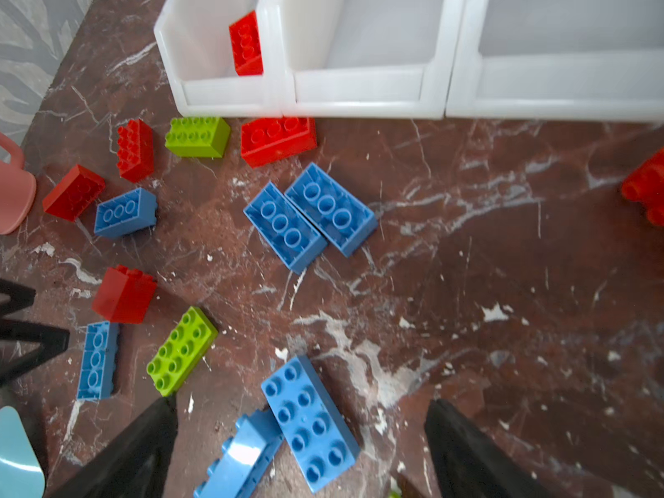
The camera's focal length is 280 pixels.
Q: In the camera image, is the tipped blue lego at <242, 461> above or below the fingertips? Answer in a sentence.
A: The tipped blue lego at <242, 461> appears below the fingertips in the camera image.
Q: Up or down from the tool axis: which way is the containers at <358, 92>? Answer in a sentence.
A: In gripper coordinates, the vertical direction toward the containers at <358, 92> is up.
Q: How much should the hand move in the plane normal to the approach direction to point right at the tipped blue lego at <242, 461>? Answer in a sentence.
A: In the tool frame, pointing the fingers straight at the tipped blue lego at <242, 461> calls for a shift of 3.1 cm left and 9.1 cm down.
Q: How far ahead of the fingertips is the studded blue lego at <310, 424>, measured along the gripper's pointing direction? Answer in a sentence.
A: The studded blue lego at <310, 424> lies ahead of the gripper tips, along the gripper axis, by 4.2 cm.
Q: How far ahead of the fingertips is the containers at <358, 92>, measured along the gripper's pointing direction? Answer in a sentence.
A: The containers at <358, 92> lie ahead of the gripper tips, along the gripper axis, by 16.2 cm.
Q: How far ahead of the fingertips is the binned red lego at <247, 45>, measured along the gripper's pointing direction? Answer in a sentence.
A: The binned red lego at <247, 45> lies ahead of the gripper tips, along the gripper axis, by 27.1 cm.
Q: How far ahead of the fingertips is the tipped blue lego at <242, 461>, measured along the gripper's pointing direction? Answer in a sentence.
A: The tipped blue lego at <242, 461> lies ahead of the gripper tips, along the gripper axis, by 3.5 cm.
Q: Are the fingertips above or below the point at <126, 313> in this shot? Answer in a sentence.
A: The fingertips appear below the point at <126, 313> in the shot.
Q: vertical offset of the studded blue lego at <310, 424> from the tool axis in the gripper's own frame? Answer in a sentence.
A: The up/down move of the end effector in its own frame that lines it up with the studded blue lego at <310, 424> is 7.1 cm down.
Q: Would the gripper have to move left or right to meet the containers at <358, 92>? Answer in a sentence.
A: The lateral correction needed for the containers at <358, 92> is to the right.
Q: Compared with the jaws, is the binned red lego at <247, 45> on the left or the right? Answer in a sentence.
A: Measured against the claw, the binned red lego at <247, 45> lies left.
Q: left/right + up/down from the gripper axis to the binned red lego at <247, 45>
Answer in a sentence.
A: To center the binned red lego at <247, 45> on the tool axis, the gripper moves 4.5 cm left and 13.3 cm up.
